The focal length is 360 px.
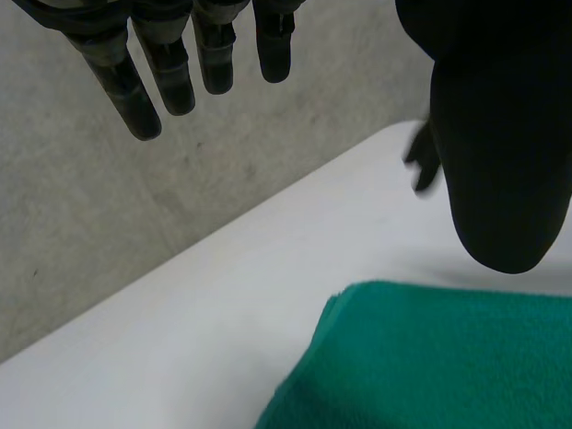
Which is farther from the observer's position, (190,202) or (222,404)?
(190,202)

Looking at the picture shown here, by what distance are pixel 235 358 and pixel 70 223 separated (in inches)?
16.28

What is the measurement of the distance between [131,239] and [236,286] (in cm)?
27.6

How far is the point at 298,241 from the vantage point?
21.09 inches

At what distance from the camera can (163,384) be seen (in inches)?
14.08

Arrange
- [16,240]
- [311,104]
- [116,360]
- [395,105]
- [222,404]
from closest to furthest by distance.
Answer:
1. [222,404]
2. [116,360]
3. [16,240]
4. [311,104]
5. [395,105]

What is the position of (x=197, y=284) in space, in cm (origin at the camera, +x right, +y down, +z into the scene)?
(-13.2, 10.4, 54.1)

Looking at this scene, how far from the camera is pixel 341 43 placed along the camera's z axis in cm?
86.2

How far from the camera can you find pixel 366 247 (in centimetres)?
44.5

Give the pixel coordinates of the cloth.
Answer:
(433, 365)

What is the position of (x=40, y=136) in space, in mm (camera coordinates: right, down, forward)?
(-384, -122, 562)

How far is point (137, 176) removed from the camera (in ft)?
2.12

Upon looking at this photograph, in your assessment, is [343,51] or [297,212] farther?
[343,51]

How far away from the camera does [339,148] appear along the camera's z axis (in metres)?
0.89

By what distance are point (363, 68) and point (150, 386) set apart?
0.84 metres

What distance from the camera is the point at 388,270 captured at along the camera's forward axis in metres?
0.39

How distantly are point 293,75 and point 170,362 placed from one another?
2.097 feet

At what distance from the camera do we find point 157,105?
2.131 ft
